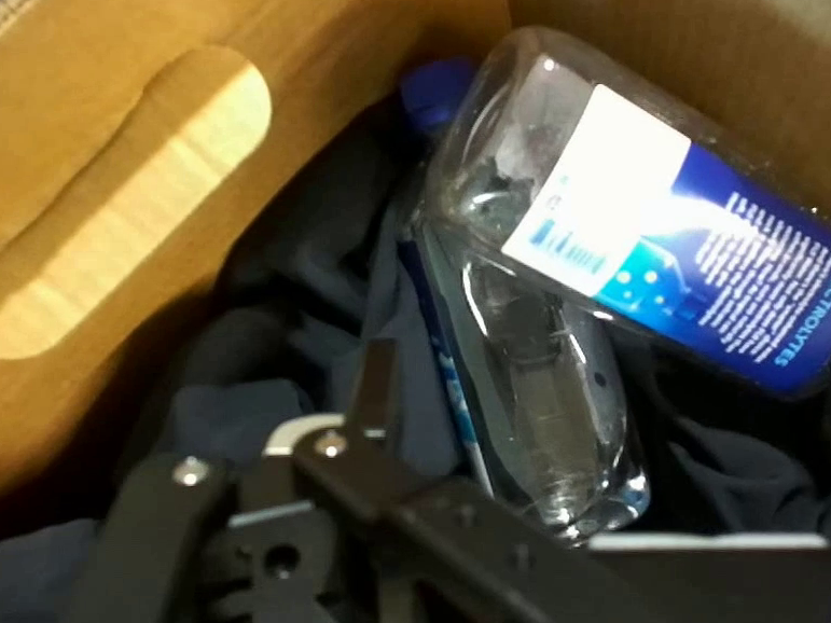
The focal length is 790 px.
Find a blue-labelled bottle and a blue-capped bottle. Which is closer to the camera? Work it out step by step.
Blue-labelled bottle: pixel (523, 346), depth ~ 26.6 cm
Blue-capped bottle: pixel (594, 184), depth ~ 20.2 cm
Depths: 20.2 < 26.6
Closer to the camera: blue-capped bottle
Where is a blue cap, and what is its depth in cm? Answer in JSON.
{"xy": [437, 85], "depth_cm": 27.9}
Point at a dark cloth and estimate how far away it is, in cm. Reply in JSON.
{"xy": [317, 295], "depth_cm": 26.9}
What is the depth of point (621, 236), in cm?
20.7
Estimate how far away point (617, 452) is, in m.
0.279
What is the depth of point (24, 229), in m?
0.209
